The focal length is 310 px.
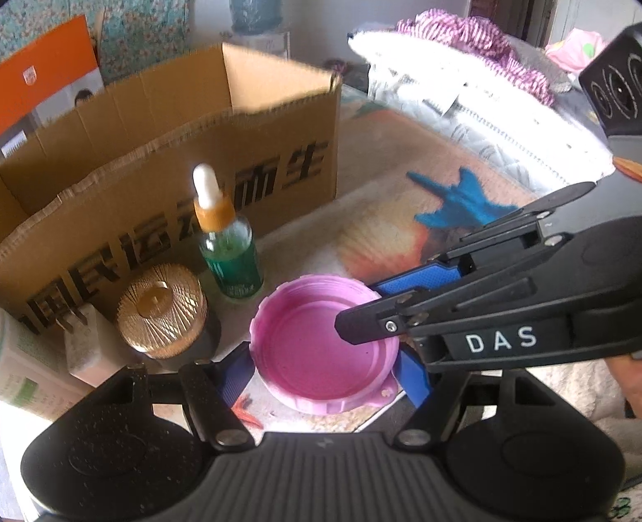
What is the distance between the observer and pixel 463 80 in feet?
1.35

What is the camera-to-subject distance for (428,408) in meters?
0.07

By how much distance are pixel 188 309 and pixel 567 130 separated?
0.50 metres

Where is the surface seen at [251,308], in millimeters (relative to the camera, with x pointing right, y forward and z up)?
(-47, 207, -32)

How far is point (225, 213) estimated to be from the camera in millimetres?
159

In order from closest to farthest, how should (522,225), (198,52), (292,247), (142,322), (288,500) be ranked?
(288,500), (522,225), (142,322), (292,247), (198,52)

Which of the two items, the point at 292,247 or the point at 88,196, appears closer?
the point at 88,196

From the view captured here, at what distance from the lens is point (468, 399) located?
80 mm

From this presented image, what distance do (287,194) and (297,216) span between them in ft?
0.10

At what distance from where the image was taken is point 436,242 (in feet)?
0.80

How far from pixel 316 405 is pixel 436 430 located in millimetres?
73

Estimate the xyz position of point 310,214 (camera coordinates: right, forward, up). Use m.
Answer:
(-0.009, 0.261, 0.039)

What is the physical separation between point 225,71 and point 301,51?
1720 mm

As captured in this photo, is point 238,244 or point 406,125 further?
point 406,125

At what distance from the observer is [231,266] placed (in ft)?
0.58

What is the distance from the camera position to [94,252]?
14.9 centimetres

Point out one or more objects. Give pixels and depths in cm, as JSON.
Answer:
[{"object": "white plug", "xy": [83, 345], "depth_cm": 13.6}, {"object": "gold lid", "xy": [164, 311], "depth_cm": 15.5}, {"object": "green dropper bottle", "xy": [228, 245], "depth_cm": 16.9}, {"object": "pink plastic lid", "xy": [321, 345], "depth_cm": 14.8}, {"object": "open cardboard box", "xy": [164, 187], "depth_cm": 15.7}]

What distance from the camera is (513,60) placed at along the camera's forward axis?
16.64 inches
